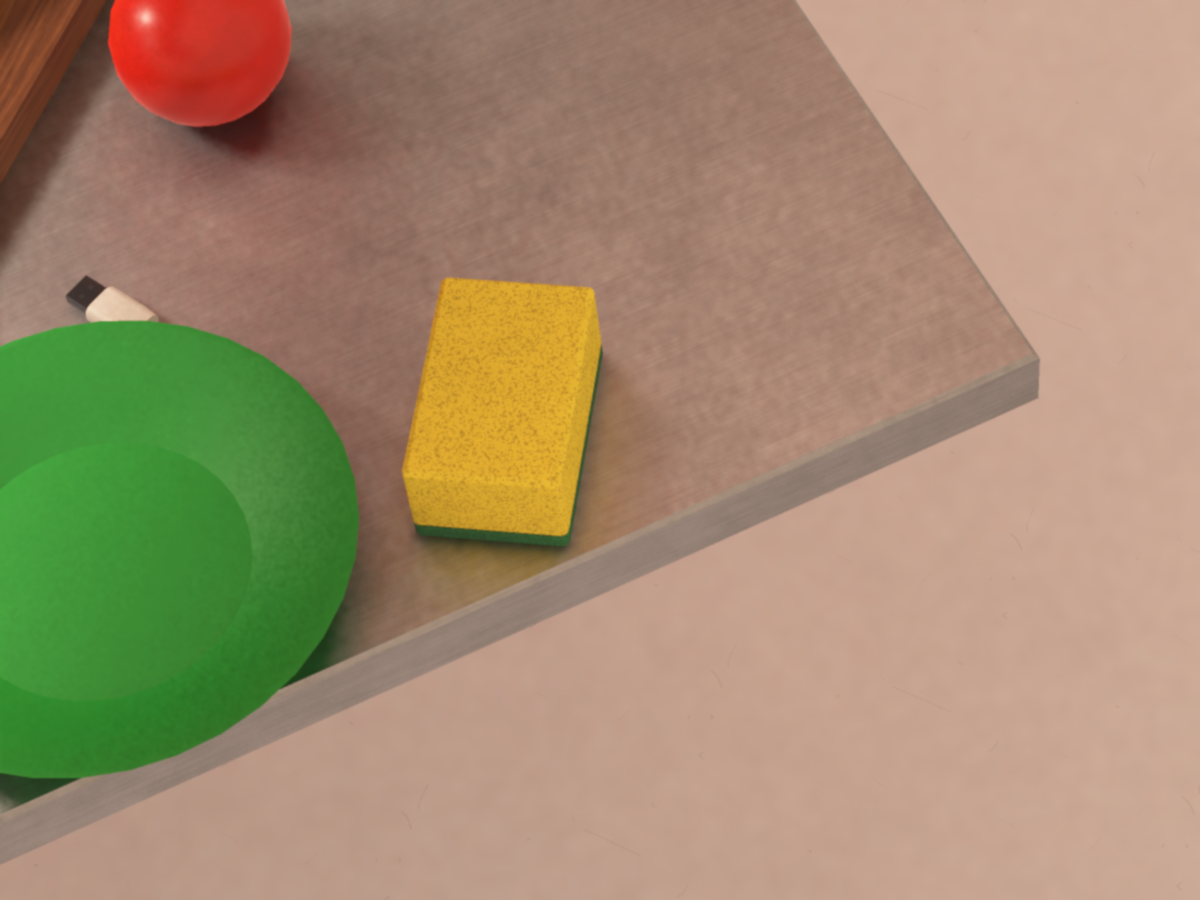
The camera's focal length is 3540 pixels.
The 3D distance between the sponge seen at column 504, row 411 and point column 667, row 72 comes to 0.2 metres.
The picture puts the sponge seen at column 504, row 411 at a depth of 1.3 metres.
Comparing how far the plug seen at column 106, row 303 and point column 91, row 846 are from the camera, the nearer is the plug seen at column 106, row 303.
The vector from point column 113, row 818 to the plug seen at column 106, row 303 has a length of 0.7 metres.
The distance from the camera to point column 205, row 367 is 1.3 metres.
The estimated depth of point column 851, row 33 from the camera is 2.2 metres.
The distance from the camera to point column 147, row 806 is 2.0 metres.
